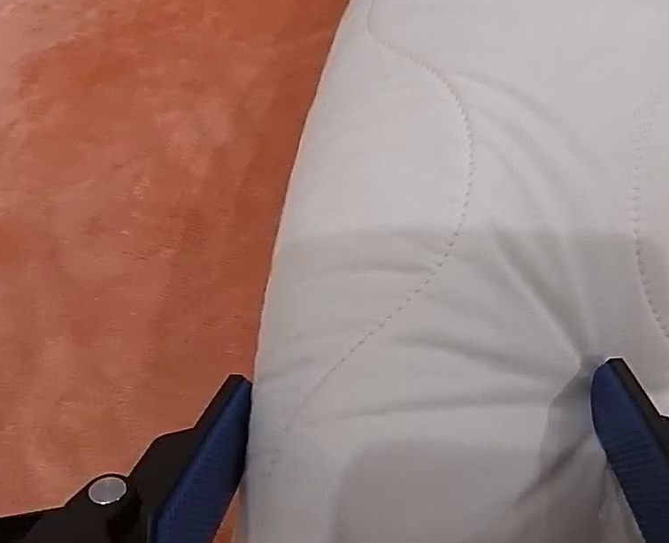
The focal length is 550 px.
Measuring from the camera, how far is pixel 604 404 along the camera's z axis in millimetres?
100

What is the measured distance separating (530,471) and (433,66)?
0.356ft

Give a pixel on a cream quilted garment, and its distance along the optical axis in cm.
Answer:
[597,187], 12.3 cm

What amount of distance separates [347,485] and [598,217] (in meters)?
0.084

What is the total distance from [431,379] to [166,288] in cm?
10.4

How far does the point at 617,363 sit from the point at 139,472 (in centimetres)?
9.7

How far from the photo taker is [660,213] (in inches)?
4.61

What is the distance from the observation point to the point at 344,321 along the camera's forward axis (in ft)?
0.394

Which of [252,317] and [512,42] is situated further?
[252,317]

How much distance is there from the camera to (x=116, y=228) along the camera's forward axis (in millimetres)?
188

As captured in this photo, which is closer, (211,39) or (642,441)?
(642,441)

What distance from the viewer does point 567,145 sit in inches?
5.00

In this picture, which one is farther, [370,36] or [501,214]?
[370,36]

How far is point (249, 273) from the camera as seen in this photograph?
0.182 m

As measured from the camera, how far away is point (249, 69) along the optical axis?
22.9 centimetres

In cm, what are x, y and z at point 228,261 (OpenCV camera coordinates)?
(-3.6, -0.3, 18.4)

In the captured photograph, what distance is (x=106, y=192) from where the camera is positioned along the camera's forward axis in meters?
0.195

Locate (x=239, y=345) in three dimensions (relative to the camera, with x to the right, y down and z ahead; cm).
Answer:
(-3.0, 2.3, 17.0)

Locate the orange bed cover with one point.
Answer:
[22,187]
